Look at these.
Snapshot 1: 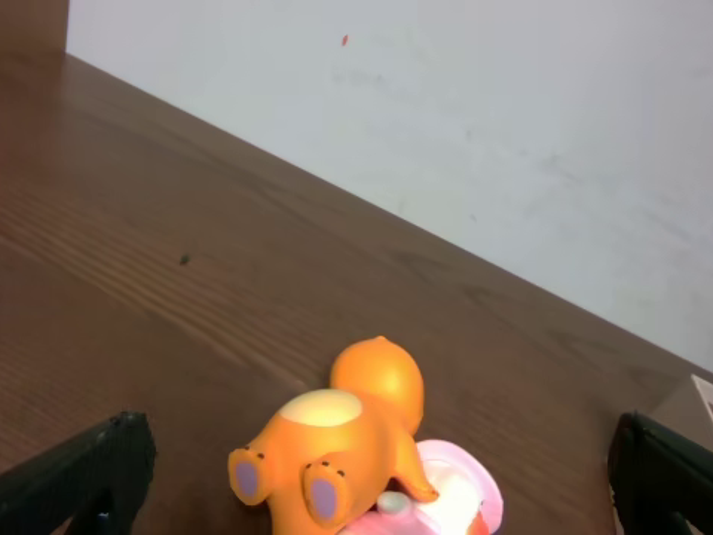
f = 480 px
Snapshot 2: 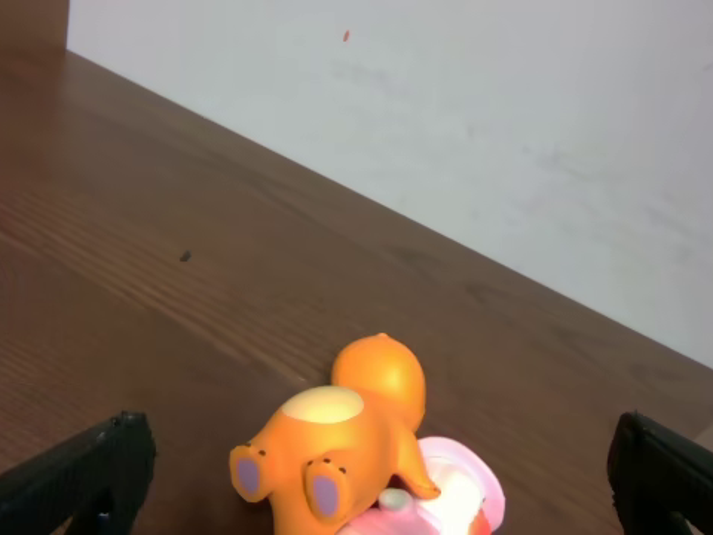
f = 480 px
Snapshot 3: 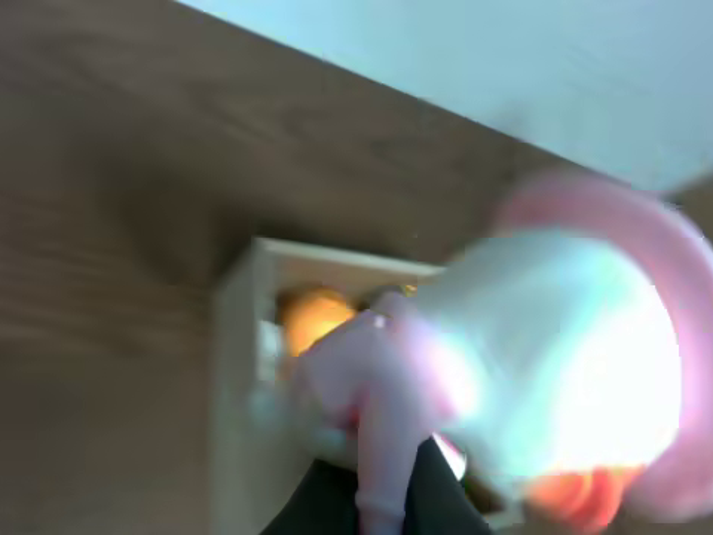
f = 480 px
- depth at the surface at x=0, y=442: 0.288 metres
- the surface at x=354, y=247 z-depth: 0.485 metres
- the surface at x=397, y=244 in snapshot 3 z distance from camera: 0.517 metres
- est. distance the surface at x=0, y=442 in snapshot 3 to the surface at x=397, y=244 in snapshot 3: 0.364 metres
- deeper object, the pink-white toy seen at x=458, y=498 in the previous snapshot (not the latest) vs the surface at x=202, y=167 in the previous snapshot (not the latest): The surface at x=202, y=167 in the previous snapshot (not the latest)
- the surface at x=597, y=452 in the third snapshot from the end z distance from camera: 0.392 metres
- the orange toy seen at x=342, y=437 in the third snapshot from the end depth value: 0.217 metres
